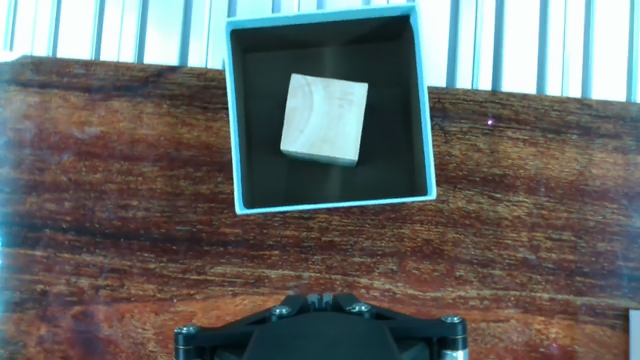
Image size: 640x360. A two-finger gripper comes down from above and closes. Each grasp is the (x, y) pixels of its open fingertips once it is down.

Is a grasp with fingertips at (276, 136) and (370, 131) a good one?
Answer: Yes

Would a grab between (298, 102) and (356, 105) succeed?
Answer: No

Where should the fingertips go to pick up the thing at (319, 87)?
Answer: [[275, 117], [373, 130]]

